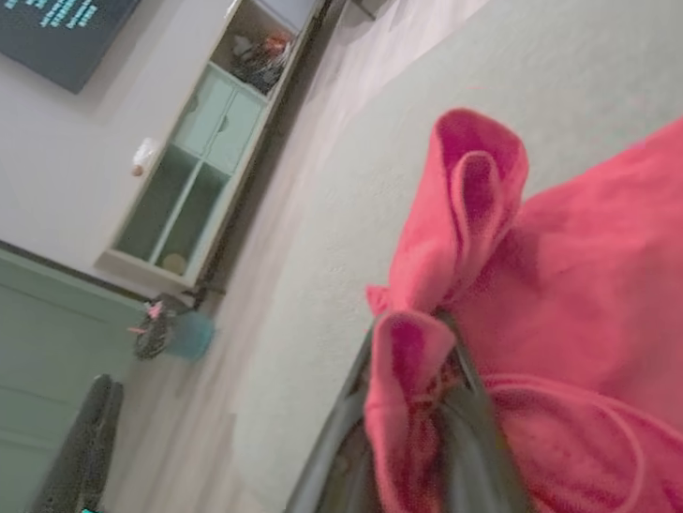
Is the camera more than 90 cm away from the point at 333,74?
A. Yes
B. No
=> A. Yes
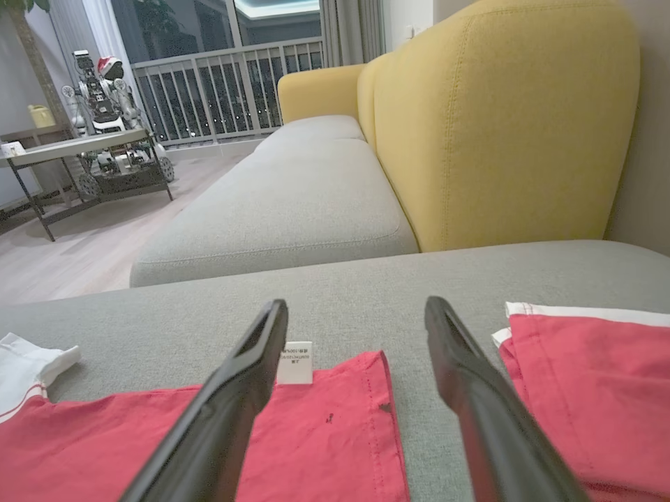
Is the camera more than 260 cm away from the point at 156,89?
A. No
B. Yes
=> B. Yes
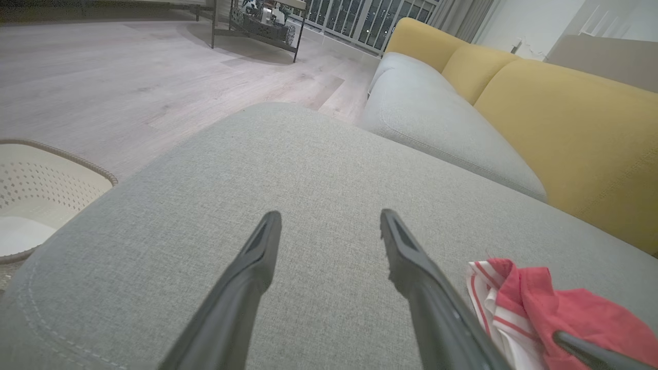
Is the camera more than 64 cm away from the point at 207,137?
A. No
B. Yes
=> A. No
